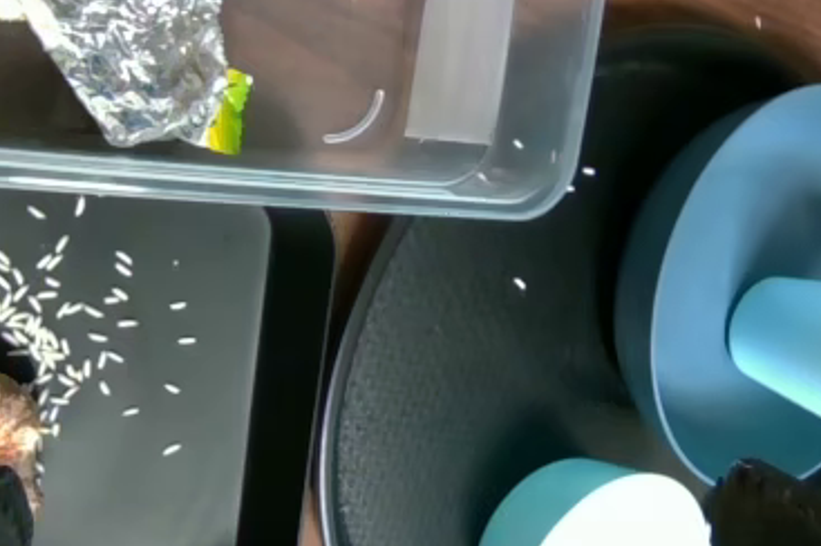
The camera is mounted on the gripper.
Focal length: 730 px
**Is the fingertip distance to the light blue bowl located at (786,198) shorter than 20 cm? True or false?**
False

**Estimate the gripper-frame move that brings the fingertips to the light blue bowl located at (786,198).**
22.7 cm to the right, 7.9 cm down and 29.7 cm forward

